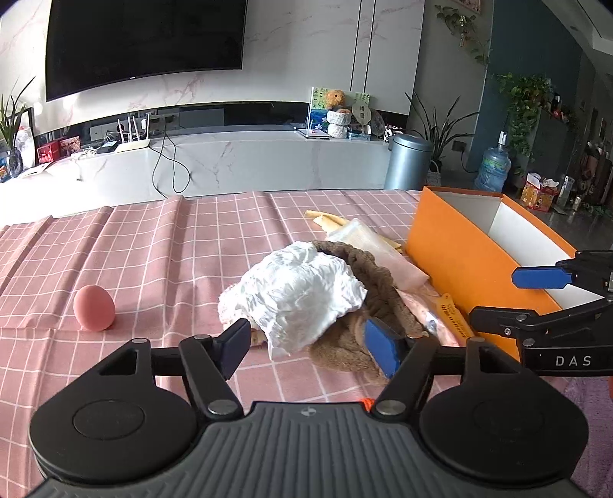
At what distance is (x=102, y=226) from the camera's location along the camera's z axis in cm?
44.4

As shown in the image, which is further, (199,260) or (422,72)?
(422,72)

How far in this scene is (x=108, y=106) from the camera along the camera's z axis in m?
1.226

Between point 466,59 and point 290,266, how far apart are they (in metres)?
2.486

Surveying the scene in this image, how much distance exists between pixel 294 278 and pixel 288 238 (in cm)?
21.1

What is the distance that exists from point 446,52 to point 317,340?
2.366m

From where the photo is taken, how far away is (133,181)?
4.318 feet

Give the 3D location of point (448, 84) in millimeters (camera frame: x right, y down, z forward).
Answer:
(1097, -1356, 1762)

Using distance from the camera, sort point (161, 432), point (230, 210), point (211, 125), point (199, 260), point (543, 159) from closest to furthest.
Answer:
point (161, 432)
point (199, 260)
point (230, 210)
point (211, 125)
point (543, 159)

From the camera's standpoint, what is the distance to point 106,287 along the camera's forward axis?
32.4 centimetres

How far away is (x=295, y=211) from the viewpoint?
0.547m

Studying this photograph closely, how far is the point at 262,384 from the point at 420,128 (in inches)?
86.48

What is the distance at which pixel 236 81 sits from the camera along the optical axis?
4.659 ft

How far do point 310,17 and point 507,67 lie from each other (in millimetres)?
1909

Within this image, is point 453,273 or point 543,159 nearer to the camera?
point 453,273

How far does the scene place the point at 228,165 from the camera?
4.806ft

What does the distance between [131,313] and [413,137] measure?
169.4 centimetres

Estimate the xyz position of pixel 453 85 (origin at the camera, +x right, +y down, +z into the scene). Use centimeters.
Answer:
(115.0, -136.6, 177.0)

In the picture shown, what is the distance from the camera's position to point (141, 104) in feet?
4.272

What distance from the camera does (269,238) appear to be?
458mm

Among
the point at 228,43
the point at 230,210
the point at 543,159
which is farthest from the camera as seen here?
the point at 543,159

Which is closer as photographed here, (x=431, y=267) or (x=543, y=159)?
(x=431, y=267)

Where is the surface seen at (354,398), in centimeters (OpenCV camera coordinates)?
(4.3, 13.6, 24.7)
